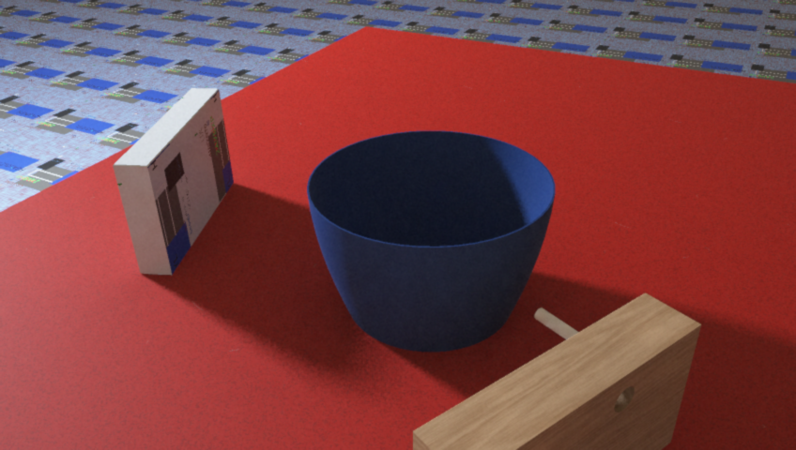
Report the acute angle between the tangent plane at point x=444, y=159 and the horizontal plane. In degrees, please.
83
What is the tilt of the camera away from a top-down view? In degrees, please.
59
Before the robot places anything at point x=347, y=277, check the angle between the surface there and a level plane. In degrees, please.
79
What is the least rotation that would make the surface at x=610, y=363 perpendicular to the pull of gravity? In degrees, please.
0
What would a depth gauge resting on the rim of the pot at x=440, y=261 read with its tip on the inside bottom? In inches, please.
3.6
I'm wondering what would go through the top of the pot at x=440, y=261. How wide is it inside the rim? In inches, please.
6.4
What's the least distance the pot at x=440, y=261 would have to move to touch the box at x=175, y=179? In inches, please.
4.8
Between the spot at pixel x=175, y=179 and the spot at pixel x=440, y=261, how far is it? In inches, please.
10.0
